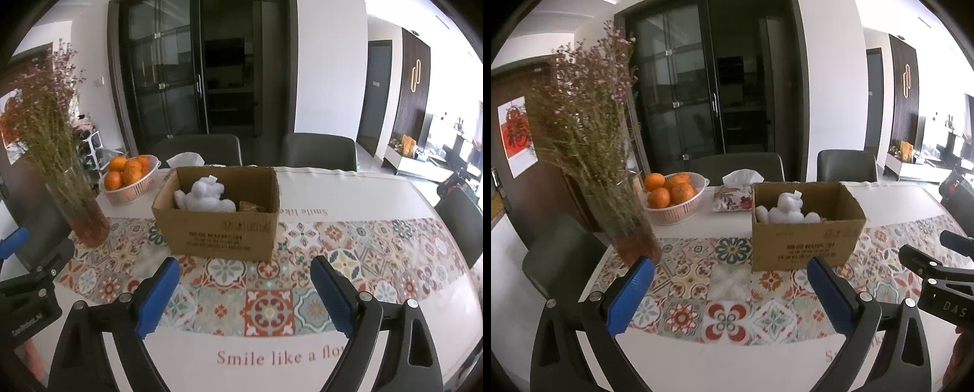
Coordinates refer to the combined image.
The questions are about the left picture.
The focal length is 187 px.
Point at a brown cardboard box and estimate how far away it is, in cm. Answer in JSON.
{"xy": [218, 232], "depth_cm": 33.7}
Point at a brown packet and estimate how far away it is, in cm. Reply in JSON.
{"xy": [249, 206], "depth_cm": 45.6}
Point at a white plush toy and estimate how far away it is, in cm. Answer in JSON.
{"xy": [205, 198], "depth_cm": 38.3}
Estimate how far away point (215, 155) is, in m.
0.711
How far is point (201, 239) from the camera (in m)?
0.357
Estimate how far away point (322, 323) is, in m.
0.281
